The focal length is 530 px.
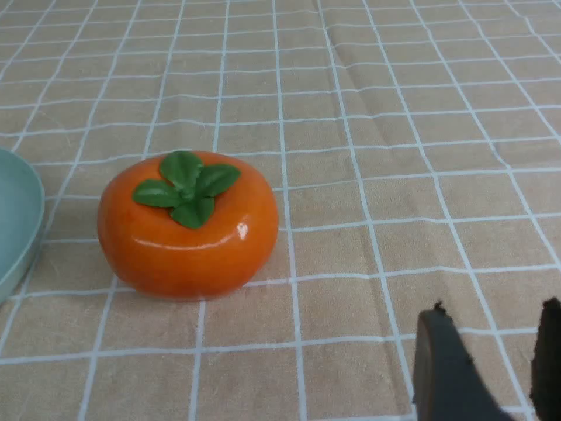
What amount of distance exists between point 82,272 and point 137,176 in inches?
2.80

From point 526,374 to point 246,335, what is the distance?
0.128m

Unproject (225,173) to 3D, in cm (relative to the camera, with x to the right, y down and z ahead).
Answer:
(-2.7, -1.8, 25.9)

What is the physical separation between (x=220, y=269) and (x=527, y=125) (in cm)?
26.2

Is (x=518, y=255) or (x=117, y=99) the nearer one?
(x=518, y=255)

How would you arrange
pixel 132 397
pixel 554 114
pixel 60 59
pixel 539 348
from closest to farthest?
1. pixel 539 348
2. pixel 132 397
3. pixel 554 114
4. pixel 60 59

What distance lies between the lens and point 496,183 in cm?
33.4

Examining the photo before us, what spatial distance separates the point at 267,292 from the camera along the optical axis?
27.5 cm

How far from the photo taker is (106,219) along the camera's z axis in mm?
250

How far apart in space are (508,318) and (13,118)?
1.233 ft

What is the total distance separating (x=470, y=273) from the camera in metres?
0.280

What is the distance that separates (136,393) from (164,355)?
0.021 meters

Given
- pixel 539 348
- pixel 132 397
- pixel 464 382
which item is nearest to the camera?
pixel 464 382

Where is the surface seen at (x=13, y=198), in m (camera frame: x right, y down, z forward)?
(-0.166, -0.007, 0.333)

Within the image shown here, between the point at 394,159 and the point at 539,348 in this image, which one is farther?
the point at 394,159

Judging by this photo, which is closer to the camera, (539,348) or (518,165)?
(539,348)

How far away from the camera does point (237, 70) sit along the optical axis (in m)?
0.459

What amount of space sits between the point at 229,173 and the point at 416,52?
283 millimetres

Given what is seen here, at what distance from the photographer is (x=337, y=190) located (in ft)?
1.100

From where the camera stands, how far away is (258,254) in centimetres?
25.2

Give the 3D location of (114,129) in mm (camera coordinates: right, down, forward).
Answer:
(-123, -60, 397)

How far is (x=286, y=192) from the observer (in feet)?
1.100

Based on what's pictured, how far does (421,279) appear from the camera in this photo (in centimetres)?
27.8
